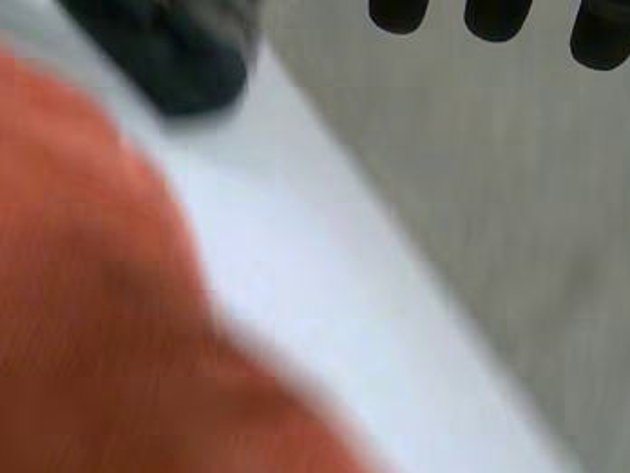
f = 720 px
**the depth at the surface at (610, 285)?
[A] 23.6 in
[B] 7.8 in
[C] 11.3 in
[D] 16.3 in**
A

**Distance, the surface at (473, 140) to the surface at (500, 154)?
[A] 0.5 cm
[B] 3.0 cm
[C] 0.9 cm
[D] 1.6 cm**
B

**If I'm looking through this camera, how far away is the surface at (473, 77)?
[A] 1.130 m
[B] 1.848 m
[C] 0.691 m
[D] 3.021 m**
C

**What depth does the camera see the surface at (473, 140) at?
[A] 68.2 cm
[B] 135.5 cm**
A

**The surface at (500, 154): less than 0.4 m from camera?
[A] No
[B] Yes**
A

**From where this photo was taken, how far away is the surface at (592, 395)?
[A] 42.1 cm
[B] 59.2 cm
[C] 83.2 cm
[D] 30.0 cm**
B

